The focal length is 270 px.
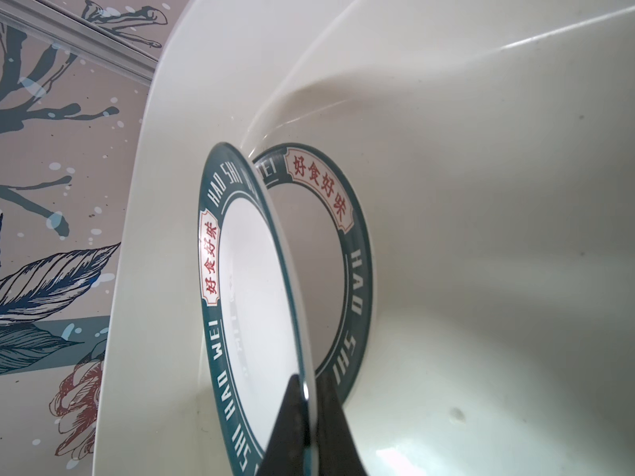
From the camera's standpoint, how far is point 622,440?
0.262ft

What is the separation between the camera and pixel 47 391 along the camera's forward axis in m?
0.478

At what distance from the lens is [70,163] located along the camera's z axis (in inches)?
18.00

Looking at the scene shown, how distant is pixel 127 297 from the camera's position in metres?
0.218

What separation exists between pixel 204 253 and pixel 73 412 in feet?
1.874

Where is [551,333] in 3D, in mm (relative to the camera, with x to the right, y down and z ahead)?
(77, 29, 91)

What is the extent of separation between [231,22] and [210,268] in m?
0.153

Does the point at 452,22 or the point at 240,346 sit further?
the point at 240,346

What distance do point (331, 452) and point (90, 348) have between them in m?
0.653

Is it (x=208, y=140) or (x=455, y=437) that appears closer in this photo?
(x=455, y=437)

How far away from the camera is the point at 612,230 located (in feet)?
0.268

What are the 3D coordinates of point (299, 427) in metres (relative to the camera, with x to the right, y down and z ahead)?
(-0.005, 0.046, 0.070)

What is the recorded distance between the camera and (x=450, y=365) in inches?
4.43

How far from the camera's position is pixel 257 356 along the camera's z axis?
159 millimetres

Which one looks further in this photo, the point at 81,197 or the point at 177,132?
the point at 81,197

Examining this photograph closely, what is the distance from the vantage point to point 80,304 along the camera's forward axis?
49.4 centimetres

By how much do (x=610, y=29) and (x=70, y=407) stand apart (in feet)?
2.591

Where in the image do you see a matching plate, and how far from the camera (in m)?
[356, 264], 0.141 m

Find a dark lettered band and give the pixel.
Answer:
(214, 337)
